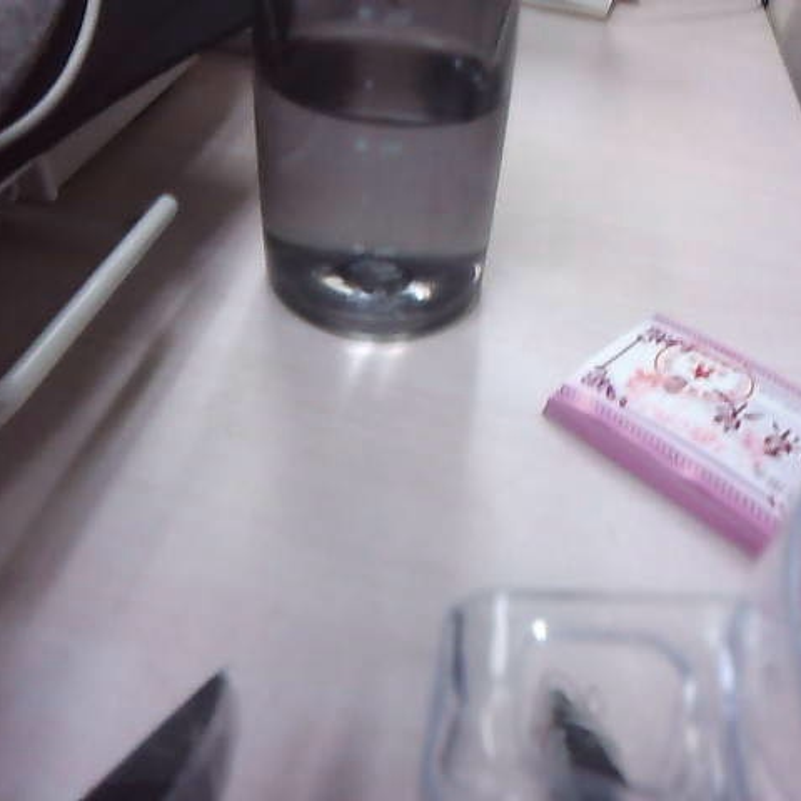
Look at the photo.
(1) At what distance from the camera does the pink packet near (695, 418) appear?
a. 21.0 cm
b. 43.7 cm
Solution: a
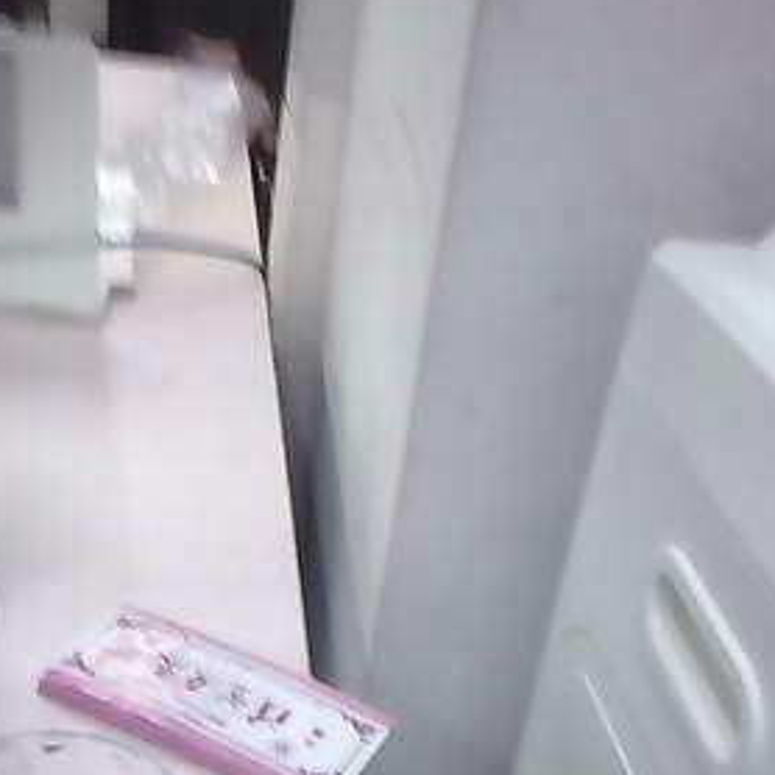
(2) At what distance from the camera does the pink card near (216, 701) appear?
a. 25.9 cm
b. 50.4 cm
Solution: b
